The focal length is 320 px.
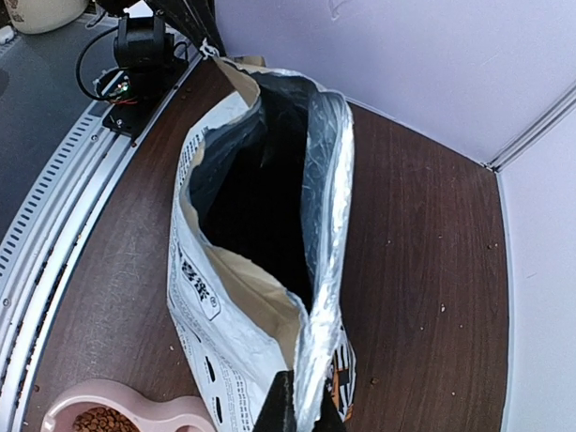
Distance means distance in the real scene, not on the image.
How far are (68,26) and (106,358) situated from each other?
0.696 meters

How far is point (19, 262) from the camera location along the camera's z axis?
0.318m

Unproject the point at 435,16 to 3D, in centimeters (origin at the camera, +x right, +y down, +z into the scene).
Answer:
(26.1, -35.4, 44.6)

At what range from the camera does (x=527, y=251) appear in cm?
51.6

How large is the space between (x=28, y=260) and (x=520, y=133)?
95.9 cm

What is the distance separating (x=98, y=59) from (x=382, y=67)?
563mm

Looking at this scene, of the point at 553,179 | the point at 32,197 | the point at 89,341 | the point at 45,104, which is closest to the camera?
the point at 89,341

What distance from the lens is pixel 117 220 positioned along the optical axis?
0.386 meters

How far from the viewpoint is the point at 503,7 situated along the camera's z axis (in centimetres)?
38.1

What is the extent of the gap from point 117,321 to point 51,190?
21.6 centimetres

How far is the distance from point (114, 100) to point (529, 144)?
0.852m

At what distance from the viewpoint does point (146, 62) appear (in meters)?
0.382

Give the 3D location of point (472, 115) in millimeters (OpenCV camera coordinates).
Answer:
(406, -222, 597)

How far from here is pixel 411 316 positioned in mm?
432

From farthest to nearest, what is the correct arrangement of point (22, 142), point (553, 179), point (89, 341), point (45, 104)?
1. point (553, 179)
2. point (45, 104)
3. point (22, 142)
4. point (89, 341)

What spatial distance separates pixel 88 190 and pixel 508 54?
0.757 metres

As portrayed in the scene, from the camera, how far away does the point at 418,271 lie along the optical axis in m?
0.468

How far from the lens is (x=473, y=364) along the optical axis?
1.375ft

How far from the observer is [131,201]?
40.3 cm

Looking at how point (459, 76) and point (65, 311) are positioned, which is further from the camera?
point (459, 76)

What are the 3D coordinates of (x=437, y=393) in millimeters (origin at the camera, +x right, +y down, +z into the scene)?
(221, 263, 386)

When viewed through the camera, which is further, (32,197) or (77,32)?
(77,32)

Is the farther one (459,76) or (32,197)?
(459,76)
